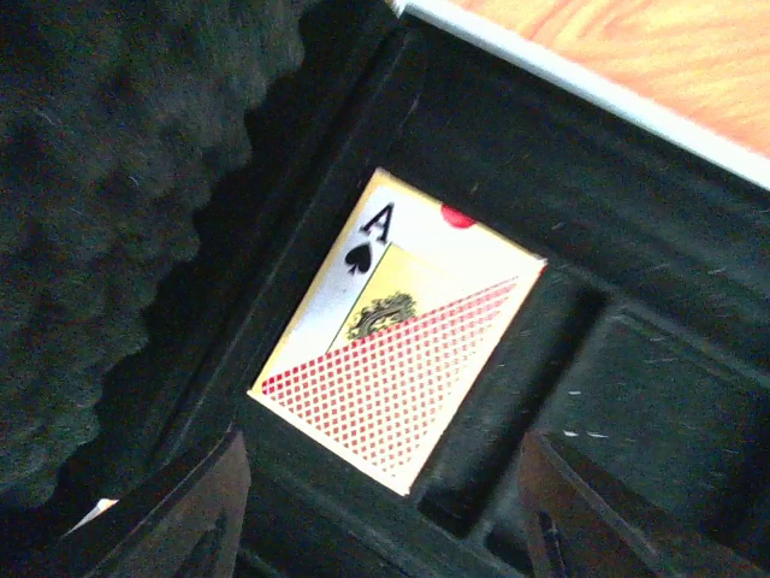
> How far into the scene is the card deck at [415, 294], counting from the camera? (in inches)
6.2 inches
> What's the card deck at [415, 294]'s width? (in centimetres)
6.3 centimetres
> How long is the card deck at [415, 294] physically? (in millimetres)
90 millimetres
